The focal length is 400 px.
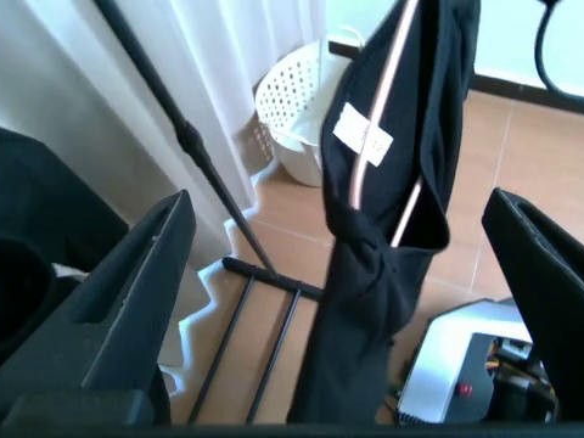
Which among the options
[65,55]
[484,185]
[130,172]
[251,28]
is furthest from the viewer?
[484,185]

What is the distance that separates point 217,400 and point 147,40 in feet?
3.33

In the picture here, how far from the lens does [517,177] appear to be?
1.38 metres

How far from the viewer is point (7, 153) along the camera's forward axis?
446 millimetres

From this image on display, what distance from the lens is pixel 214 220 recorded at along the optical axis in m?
1.24

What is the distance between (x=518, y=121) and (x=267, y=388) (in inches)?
52.68

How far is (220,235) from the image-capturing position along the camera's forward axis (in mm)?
1309

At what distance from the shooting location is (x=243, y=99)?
1.14 metres

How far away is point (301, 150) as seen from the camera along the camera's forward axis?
1249mm

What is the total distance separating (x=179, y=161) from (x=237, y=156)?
30.5cm

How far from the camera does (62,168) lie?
55.5 cm

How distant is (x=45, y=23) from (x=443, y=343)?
0.99 metres

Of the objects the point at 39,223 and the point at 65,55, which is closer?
the point at 39,223

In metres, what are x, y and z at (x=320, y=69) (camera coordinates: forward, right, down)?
(1.433, 0.105, -0.543)

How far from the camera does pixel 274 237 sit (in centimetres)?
146.0

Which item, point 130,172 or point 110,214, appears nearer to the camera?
point 110,214

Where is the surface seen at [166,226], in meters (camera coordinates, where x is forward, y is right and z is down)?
(0.140, -0.044, 0.003)

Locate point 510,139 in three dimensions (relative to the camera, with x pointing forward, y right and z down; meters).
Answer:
(1.452, 0.829, -0.303)

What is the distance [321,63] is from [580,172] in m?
1.01

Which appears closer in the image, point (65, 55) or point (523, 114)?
point (65, 55)

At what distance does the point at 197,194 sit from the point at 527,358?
0.96m

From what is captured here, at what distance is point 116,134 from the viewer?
28.97 inches

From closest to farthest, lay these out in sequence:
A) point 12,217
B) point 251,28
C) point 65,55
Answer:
point 12,217
point 65,55
point 251,28
